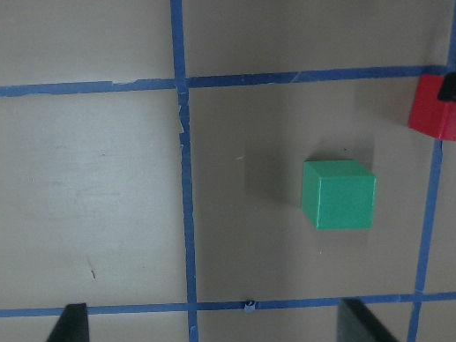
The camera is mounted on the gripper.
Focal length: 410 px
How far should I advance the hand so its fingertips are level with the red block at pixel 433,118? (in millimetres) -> The along-axis distance from the fingertips to the red block at pixel 433,118 works out to 194 mm.
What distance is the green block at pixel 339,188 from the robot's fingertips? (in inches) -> Right now, the green block at pixel 339,188 is 9.0 in from the gripper tips.
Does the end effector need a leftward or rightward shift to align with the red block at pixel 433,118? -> Relative to my fingers, the red block at pixel 433,118 is on my right.
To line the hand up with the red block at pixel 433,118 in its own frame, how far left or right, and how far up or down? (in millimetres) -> The in-plane displacement from the gripper axis to the red block at pixel 433,118 amounts to 201 mm right and 74 mm up.
